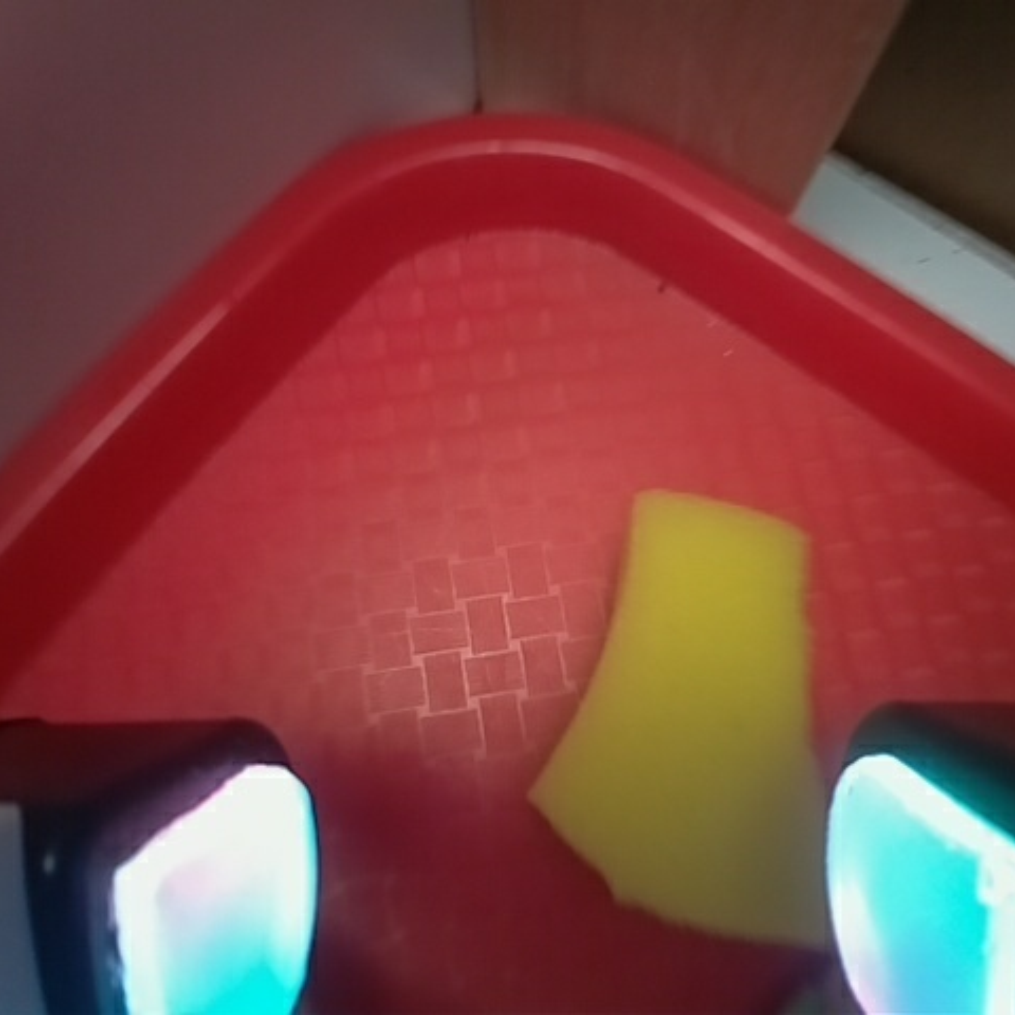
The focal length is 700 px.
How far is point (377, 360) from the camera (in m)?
0.133
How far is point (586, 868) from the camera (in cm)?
10.9
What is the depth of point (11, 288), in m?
0.096
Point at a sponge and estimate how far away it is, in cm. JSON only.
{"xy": [694, 709], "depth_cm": 9.2}
